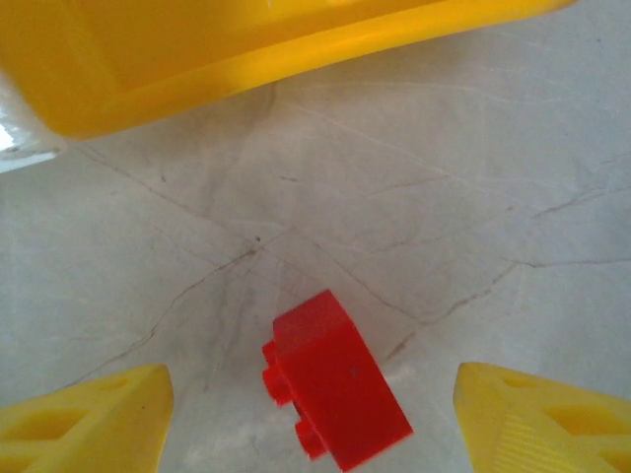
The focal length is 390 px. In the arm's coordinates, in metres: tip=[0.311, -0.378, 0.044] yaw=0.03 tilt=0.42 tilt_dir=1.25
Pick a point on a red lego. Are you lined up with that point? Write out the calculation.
Red lego: at (335, 379)
Spot straight below the gripper: (313, 384)
Error right in the picture ≈ 0.003 m
Error up in the picture ≈ 0.004 m
Picture right, in the arm's axes = (cos(yaw), sin(yaw)) = (cos(0.03), sin(0.03)) = (1.000, 0.030)
Picture up, in the arm's axes = (-sin(yaw), cos(yaw)) = (-0.030, 1.000)
Move = error right × picture right + error up × picture up = 0.003 × (1.000, 0.030) + 0.004 × (-0.030, 1.000) = (0.003, 0.004) m
Goal = tip + move = (0.311, -0.378) + (0.003, 0.004) = (0.314, -0.374) m
Length of the move = √(0.003² + 0.004²) = 0.005 m
Lined up (within 0.02 m)? 0.005 < 0.02, so yes
